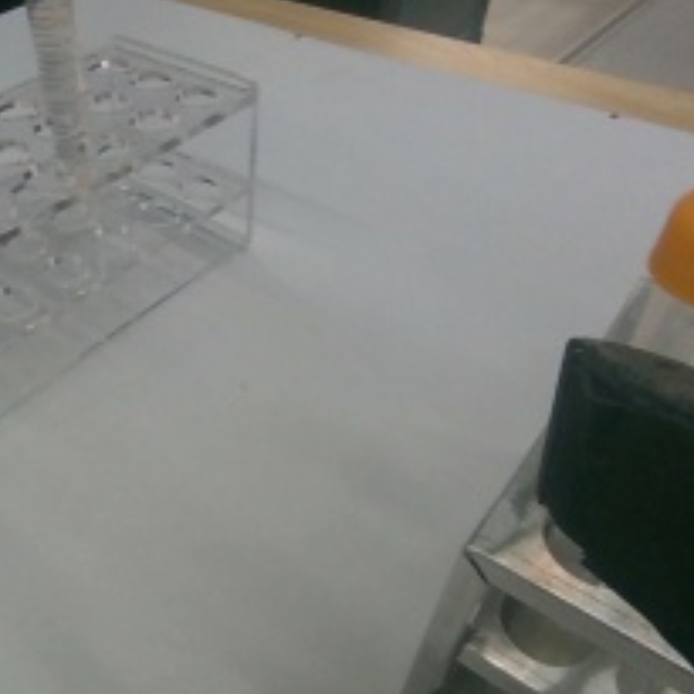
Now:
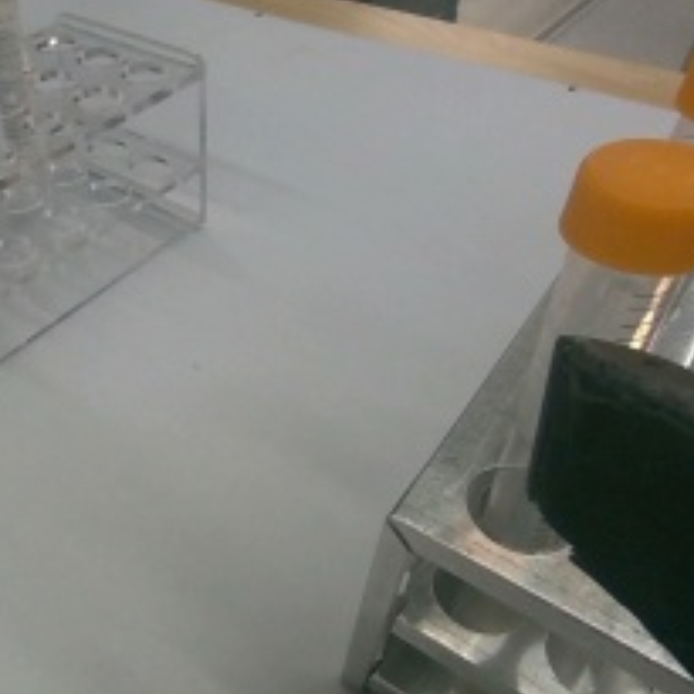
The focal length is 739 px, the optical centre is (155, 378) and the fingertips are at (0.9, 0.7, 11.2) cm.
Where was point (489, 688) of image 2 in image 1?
out of view
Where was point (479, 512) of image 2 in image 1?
[550, 543]
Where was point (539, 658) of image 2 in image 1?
[610, 691]
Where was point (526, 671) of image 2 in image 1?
out of view
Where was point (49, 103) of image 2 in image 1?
[103, 124]
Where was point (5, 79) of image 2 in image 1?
[60, 100]
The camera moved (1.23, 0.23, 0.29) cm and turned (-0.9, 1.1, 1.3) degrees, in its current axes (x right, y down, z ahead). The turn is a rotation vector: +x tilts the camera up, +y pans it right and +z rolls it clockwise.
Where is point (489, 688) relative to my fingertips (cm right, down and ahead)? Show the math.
In image 1: out of view, so can't triangulate
Depth ≈ 14.3 cm
Right of the camera = (x − centre x) × depth ÷ focal length = (489 − 155) × 14.3 ÷ 739 = 6.5 cm
Down from the camera = (y − centre y) × depth ÷ focal length = (688 − 378) × 14.3 ÷ 739 = 6.0 cm
Offset = (right, down, depth) − fingertips = (6.5, 6.0, 14.3) − (0.9, 0.7, 11.2) = (5.6, 5.3, 3.1) cm
Between the fingers? no
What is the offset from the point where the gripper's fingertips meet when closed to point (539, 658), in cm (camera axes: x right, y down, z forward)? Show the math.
In image 1: (610, 691)
Lens distortion: small
Without the rotation = (610, 691) rotated by (0.9, -1.1, -1.3) degrees = (595, 664)
Shift in x = 595 − 539 = 56 px
Pixels from centre = 595 − 155 = 440 px
Depth = (focal length × move right − pixels from centre × move ahead) ÷ shift = (739 × 1.23 − 440 × 0.29) ÷ 56 = (908.97 − 127.6) ÷ 56 = 781.37 ÷ 56 = 14.0 cm
Right of the camera = (x − centre x) × depth ÷ focal length = (539 − 155) × 14.0 ÷ 739 = 7.3 cm
Down from the camera = (y − centre y) × depth ÷ focal length = (658 − 378) × 14.0 ÷ 739 = 5.3 cm
Offset = (right, down, depth) − fingertips = (7.3, 5.3, 14.0) − (0.9, 0.7, 11.2) = (6.4, 4.6, 2.8) cm
Between the fingers? no
